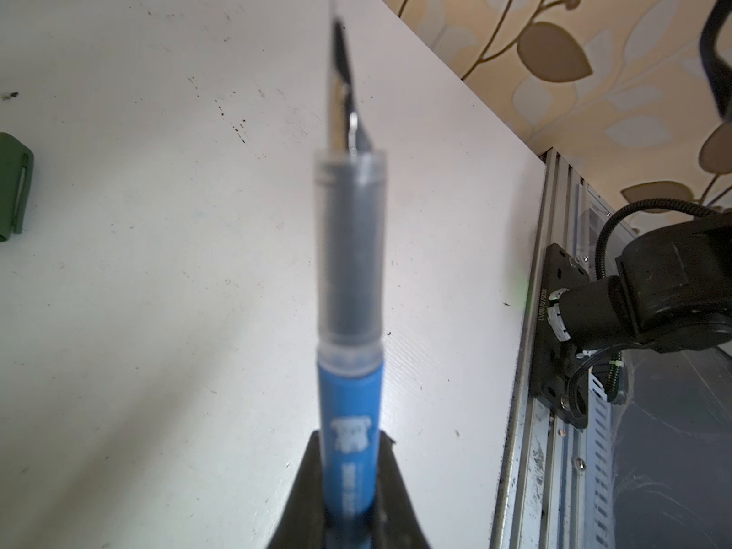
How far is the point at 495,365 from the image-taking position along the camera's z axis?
0.963ft

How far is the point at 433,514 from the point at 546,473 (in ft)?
0.410

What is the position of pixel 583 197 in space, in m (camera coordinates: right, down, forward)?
(0.354, -0.117, 0.520)

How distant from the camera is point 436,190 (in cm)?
34.0

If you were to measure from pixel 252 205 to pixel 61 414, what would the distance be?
6.07 inches

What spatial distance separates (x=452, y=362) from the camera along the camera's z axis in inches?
10.62

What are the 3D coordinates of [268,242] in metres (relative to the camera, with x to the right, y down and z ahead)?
(-0.073, -0.022, 0.222)

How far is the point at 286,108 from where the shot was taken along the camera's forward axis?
0.275 metres

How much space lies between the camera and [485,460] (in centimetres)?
25.2

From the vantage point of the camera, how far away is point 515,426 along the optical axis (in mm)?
279

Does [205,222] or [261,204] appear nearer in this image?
[205,222]

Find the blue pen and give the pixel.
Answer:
(350,294)

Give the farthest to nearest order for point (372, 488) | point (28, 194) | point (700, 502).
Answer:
point (700, 502), point (28, 194), point (372, 488)

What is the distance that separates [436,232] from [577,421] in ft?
0.709

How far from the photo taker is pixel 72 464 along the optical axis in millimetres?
136

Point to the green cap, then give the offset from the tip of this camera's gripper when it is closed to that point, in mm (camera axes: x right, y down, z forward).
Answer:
(1, 188), offset (-185, -93, 55)

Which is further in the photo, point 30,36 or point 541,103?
point 541,103

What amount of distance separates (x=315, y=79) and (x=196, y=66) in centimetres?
11.1

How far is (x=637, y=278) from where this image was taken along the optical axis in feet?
0.905
